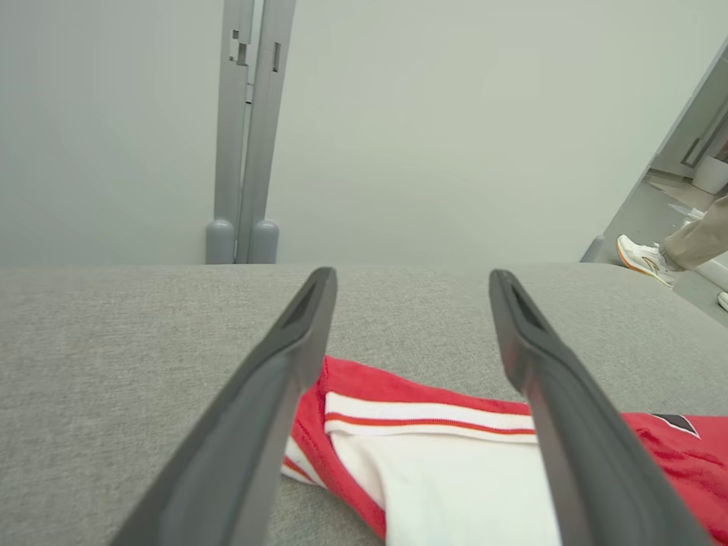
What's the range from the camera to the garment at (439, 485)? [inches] 6.5 inches.
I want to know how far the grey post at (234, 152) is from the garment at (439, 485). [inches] 19.9 inches.
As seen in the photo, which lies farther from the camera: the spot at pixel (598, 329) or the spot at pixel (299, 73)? The spot at pixel (299, 73).
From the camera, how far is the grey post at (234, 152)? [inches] 21.1 inches.
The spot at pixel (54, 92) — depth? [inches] 16.8 inches.
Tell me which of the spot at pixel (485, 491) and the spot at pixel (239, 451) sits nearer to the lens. The spot at pixel (239, 451).
